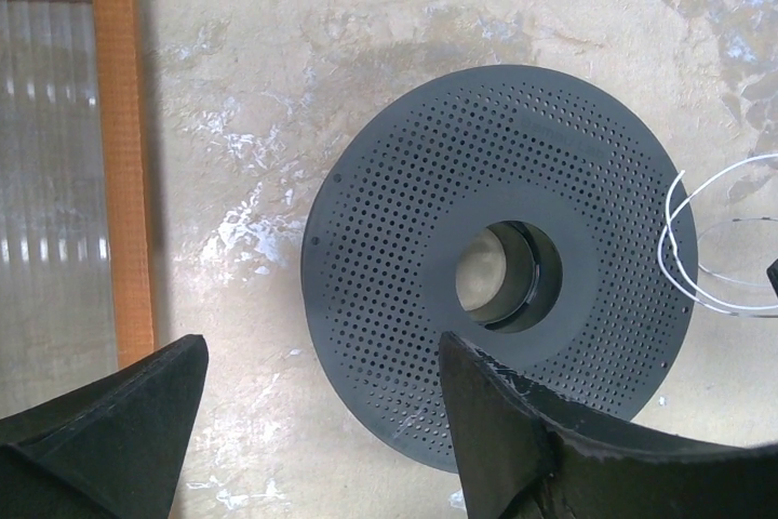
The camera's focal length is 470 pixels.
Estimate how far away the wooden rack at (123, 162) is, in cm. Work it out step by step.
Real size ≈ 2.1 cm
Opposite edges: (106, 184), (149, 181)
Size in pixels = √((149 - 106)² + (184 - 181)²) = 43 px
Distance = focal length · real size / size in pixels = 470 · 2.1 / 43 = 23.0 cm
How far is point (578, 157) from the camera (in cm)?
22.2
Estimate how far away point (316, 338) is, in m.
0.21
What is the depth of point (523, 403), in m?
0.09
